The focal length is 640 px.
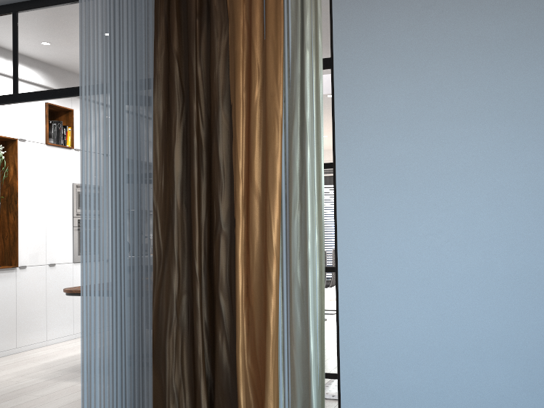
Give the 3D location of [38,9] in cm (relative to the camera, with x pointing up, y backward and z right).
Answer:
(116, -388, -139)

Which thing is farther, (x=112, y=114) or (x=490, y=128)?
(x=112, y=114)

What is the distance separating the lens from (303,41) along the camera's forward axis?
2.97 metres

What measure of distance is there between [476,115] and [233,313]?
1.40 meters

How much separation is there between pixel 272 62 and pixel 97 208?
3.93 feet

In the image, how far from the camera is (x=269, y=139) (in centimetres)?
295

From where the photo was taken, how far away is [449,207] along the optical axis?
277 centimetres

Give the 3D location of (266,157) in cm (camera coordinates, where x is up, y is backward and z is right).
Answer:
(21, -296, -3)

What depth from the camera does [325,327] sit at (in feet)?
10.4

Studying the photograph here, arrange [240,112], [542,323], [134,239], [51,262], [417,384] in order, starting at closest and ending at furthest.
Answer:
[542,323], [417,384], [240,112], [134,239], [51,262]

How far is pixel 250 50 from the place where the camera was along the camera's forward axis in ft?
9.95

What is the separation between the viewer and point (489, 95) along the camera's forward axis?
2.72m

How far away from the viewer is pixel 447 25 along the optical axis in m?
2.80

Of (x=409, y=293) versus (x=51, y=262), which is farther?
(x=51, y=262)

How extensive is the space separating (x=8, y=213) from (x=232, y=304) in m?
5.08

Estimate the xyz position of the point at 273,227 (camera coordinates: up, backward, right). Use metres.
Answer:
(-0.11, -2.91, 0.01)

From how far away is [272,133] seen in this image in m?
2.95

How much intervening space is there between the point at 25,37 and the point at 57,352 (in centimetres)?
430

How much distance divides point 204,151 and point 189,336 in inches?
34.8

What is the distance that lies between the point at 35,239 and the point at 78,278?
0.92 m

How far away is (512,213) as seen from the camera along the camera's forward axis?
2671mm

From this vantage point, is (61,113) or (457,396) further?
(61,113)

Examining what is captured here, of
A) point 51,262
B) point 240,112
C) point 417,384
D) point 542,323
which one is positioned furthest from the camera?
point 51,262
